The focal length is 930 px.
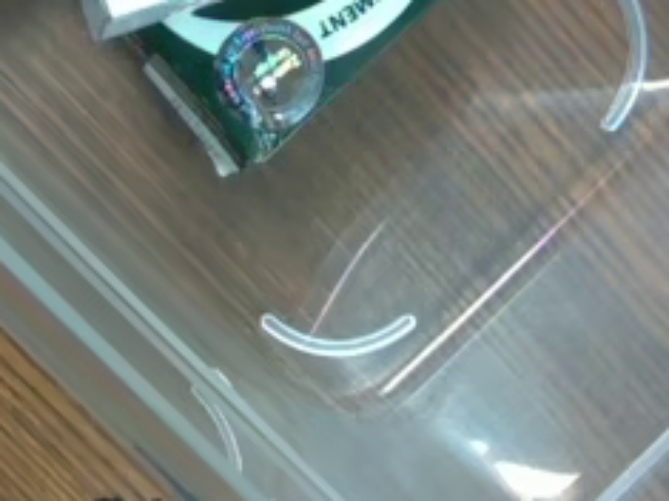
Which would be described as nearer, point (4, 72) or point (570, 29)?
point (4, 72)

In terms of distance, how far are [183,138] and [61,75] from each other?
0.087 ft

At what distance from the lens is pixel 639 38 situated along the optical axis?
0.201m

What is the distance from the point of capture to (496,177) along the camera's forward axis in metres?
0.196

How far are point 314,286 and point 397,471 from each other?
0.140 ft

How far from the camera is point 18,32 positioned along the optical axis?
167 mm

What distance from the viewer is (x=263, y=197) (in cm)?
18.4

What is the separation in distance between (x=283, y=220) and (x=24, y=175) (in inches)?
2.04

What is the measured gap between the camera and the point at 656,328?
21.0 centimetres

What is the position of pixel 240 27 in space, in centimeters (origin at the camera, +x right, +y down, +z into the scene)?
(-1.4, -3.2, 13.2)

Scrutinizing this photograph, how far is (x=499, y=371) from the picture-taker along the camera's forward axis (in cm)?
20.2

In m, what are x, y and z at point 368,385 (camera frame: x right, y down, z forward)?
(0.006, 0.027, 0.194)

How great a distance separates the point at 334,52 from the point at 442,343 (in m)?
0.080

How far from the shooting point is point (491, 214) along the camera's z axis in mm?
197

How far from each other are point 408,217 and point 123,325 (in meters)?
0.061

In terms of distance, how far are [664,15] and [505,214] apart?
5.3 cm

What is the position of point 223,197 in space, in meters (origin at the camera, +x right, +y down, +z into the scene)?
(-0.022, -0.010, 0.182)

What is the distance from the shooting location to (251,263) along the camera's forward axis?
18.5cm

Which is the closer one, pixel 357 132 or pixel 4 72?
pixel 4 72

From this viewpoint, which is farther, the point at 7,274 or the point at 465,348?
the point at 465,348

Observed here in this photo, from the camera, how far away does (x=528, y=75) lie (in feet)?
0.642
